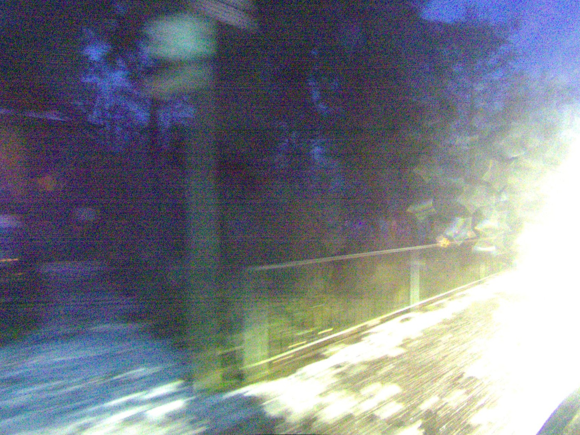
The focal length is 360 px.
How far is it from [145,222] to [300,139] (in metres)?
5.46

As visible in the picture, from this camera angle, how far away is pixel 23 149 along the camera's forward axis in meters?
11.0

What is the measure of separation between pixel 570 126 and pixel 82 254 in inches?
2284

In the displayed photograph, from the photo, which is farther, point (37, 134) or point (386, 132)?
point (37, 134)

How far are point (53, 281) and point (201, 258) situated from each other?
13.5ft

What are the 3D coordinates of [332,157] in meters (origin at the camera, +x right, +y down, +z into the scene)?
(0.57, -0.78, 4.86)

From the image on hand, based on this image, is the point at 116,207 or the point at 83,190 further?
the point at 116,207

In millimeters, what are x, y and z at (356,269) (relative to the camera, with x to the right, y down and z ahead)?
(1688, 1271, 9167)

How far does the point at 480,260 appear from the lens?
284 inches

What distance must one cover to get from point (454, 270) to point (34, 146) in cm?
1311

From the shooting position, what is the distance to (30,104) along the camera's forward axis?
246 inches

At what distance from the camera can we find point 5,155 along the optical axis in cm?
979

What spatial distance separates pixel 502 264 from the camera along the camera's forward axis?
8.42m

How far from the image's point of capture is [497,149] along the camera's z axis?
94.2ft

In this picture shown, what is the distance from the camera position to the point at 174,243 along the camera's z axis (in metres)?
4.60

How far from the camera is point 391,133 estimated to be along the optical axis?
5.84 m

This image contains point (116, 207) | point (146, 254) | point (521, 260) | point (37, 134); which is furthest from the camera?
point (116, 207)

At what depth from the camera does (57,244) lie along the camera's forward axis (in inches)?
325

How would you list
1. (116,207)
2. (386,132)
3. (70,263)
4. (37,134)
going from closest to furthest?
1. (386,132)
2. (70,263)
3. (37,134)
4. (116,207)

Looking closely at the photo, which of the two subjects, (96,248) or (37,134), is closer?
(96,248)

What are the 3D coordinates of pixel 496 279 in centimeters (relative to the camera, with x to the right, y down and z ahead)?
(443, 129, 775)

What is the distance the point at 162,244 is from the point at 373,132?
338 centimetres

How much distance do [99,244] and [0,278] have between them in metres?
5.39
